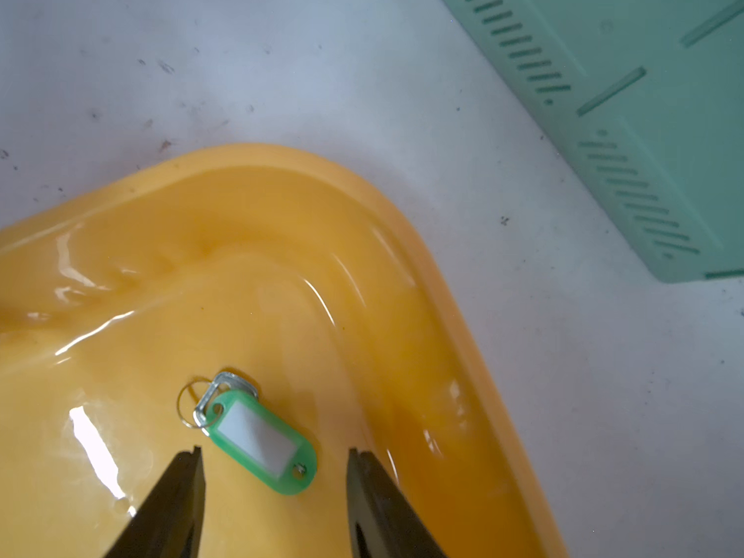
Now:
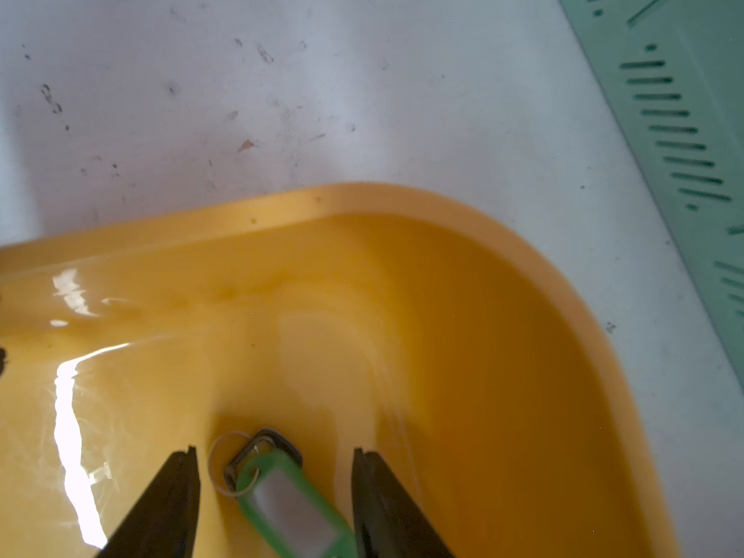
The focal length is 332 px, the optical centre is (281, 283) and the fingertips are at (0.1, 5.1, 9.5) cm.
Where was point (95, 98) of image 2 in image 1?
[33, 138]
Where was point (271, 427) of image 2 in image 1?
[232, 373]
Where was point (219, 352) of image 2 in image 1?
[176, 320]
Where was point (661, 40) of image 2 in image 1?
out of view
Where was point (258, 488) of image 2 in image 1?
[224, 420]
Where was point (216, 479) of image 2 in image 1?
[189, 420]
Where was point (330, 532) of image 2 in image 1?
[290, 445]
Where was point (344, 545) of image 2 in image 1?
[303, 453]
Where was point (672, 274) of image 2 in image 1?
[551, 162]
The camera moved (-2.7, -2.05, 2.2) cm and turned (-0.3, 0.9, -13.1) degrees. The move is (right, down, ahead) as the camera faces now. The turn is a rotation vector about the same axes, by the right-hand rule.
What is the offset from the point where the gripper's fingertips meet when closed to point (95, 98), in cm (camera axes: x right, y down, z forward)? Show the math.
In image 1: (33, 138)
Lens distortion: small
With the camera's turn undone = (33, 138) rotated by (0.3, -0.9, 13.1) degrees = (64, 80)
Parallax in x = 64 - 95 = -31 px
Pixels from centre = 64 - 281 = -217 px
Depth = (focal length * move right - pixels from centre * move ahead) / parallax = (332 * (-2.7) - (-217) * 2.2) / (-31) = (-896.4 - (-477.4)) / (-31) = -419 / (-31) = 13.5 cm
Right of the camera: about -7.5 cm
Down from the camera: about -7.0 cm
From the fingertips = (right, down, depth) - fingertips = (-7.5, -7.0, 13.5) - (0.1, 5.1, 9.5) = (-7.6, -12.1, 4.0) cm
Would the fingertips close on that exact spot? no
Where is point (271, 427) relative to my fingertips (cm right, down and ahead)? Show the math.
In image 1: (232, 373)
Lens distortion: small
With the camera's turn undone = (232, 373) rotated by (0.3, -0.9, 13.1) degrees = (208, 357)
Parallax in y = 357 - 427 = -70 px
Pixels from centre = 357 - 283 = 74 px
Depth = (focal length * move down - pixels from centre * move ahead) / parallax = (332 * (-2.05) - 74 * 2.2) / (-70) = (-680.6 - 162.8) / (-70) = -843.4 / (-70) = 12.0 cm
Right of the camera: about -0.3 cm
Down from the camera: about 4.9 cm
From the fingertips = (right, down, depth) - fingertips = (-0.3, 4.9, 12.0) - (0.1, 5.1, 9.5) = (-0.4, -0.2, 2.5) cm
Would the fingertips close on that exact spot? no
